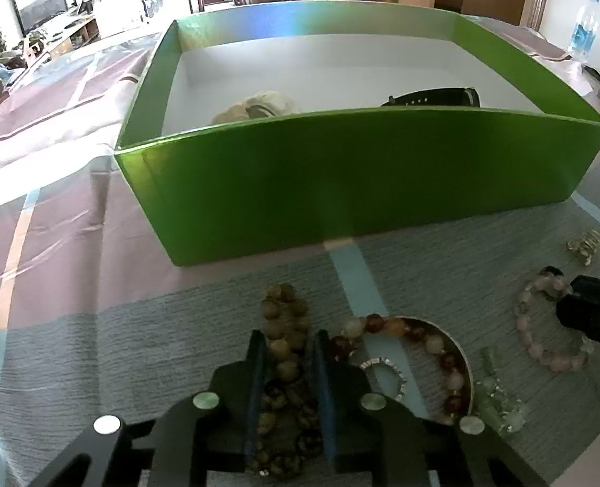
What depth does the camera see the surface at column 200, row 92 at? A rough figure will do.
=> About 25 cm from the camera.
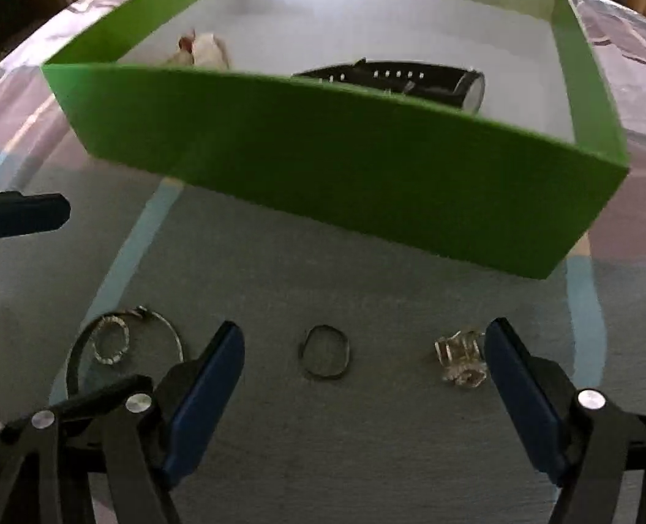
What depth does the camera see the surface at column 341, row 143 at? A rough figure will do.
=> About 12 cm from the camera.
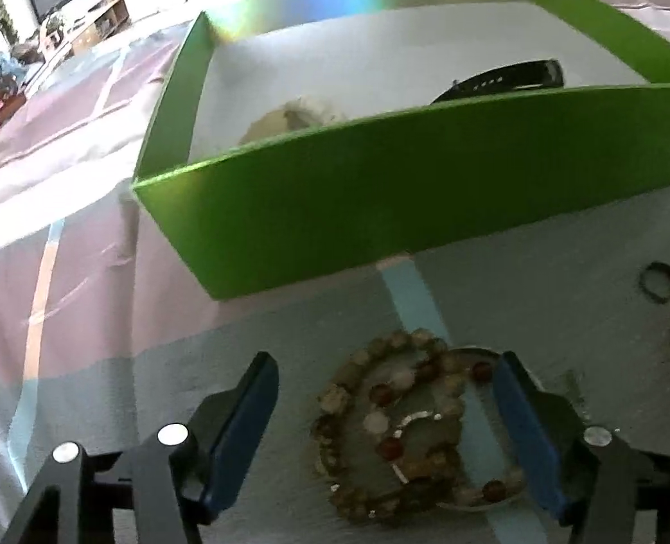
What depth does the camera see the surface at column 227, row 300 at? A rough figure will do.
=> About 17 cm from the camera.
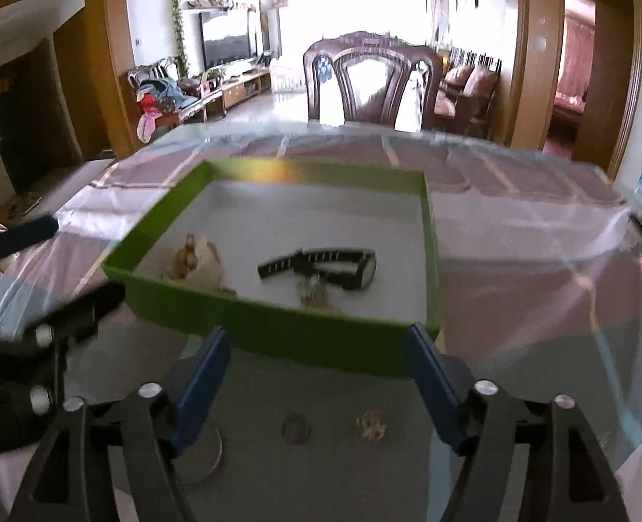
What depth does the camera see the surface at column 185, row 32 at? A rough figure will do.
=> About 266 cm from the camera.
